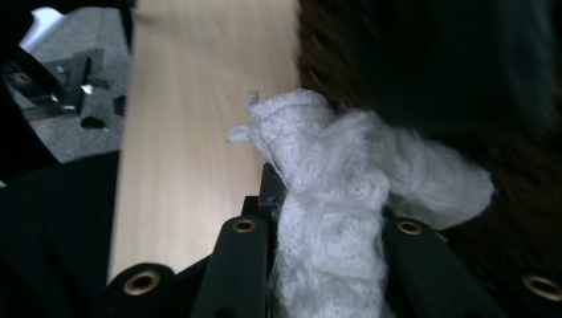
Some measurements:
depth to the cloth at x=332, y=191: 7.0cm.
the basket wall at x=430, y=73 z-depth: 4.0cm.
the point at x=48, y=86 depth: 104.2cm.
